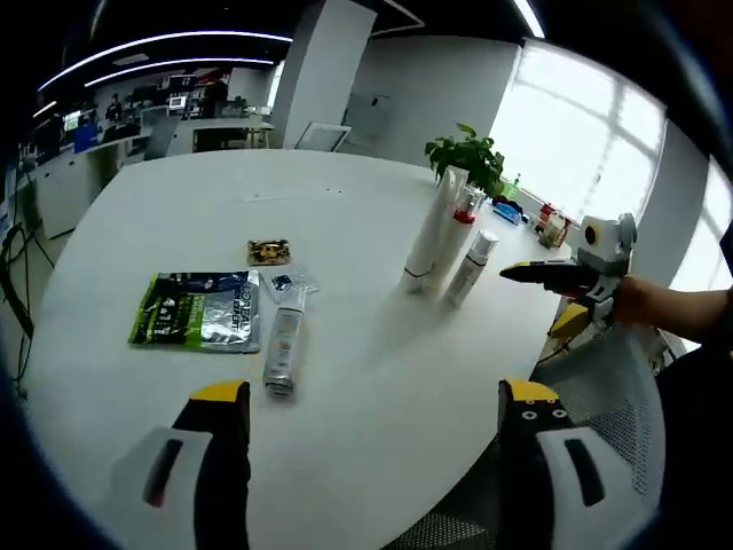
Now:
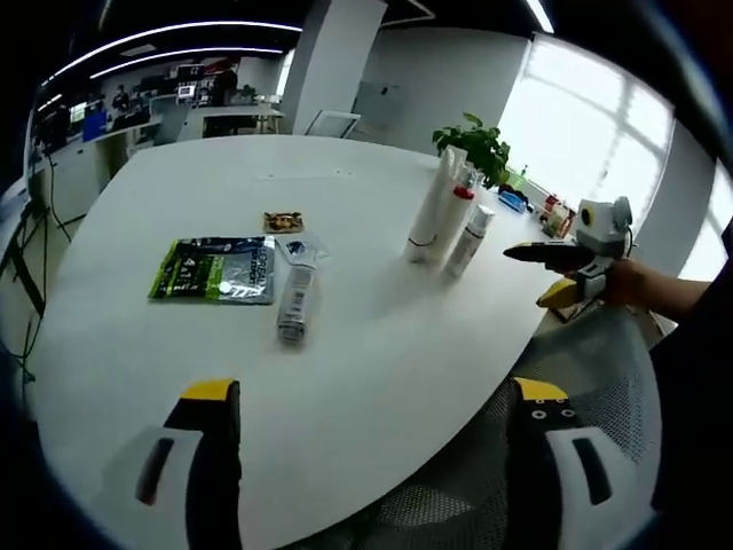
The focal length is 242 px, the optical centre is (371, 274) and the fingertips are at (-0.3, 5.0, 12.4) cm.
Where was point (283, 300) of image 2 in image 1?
[269, 351]
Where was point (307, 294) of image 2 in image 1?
[294, 344]
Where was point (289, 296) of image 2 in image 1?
[274, 347]
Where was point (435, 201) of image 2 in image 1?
[434, 226]
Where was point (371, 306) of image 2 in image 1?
[367, 347]
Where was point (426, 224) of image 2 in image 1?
[424, 252]
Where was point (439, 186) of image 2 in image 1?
[438, 209]
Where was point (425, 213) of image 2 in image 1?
[423, 241]
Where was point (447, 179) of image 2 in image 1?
[447, 201]
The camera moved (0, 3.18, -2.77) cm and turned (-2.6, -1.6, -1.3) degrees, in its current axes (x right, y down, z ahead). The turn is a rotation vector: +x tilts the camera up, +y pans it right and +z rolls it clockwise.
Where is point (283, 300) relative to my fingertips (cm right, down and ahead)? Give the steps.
Same point in image 1: (269, 351)
Lens distortion: too large to triangulate
Depth ≈ 22.0 cm
Right of the camera ≈ -8.4 cm
Down from the camera ≈ 2.5 cm
Offset = (right, down, depth) − fingertips = (-8.4, 2.5, 22.0) − (-0.3, 5.0, 12.4) = (-8.1, -2.5, 9.6) cm
If I closed now, would that point be between the fingertips? no
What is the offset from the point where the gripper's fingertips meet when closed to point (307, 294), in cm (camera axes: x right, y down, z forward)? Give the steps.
Same point in image 1: (294, 344)
Lens distortion: too large to triangulate
Depth ≈ 23.2 cm
Right of the camera = (x − centre x) × depth / focal length = (307 − 371) × 23.2 / 242 = -6.1 cm
Down from the camera = (y − centre y) × depth / focal length = (294 − 274) × 23.2 / 242 = 1.9 cm
Offset = (right, down, depth) − fingertips = (-6.1, 1.9, 23.2) − (-0.3, 5.0, 12.4) = (-5.8, -3.1, 10.8) cm
If I closed now, would that point be between the fingertips? no
